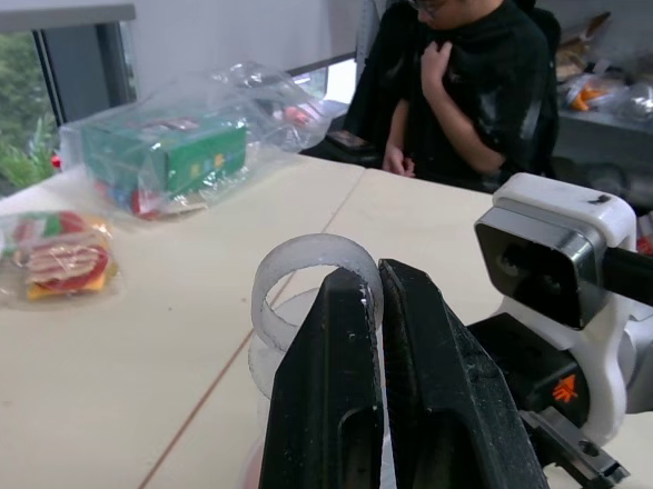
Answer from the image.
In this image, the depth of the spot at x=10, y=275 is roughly 38.2 centimetres.
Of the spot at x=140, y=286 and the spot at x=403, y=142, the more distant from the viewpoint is the spot at x=403, y=142.
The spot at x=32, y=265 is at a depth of 38.5 centimetres.
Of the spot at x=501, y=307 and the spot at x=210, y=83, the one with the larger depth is the spot at x=210, y=83.
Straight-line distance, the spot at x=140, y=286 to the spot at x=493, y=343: 34.5 centimetres.
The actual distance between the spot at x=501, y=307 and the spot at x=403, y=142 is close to 102.4 centimetres.
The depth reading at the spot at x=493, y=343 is 17.1 centimetres.
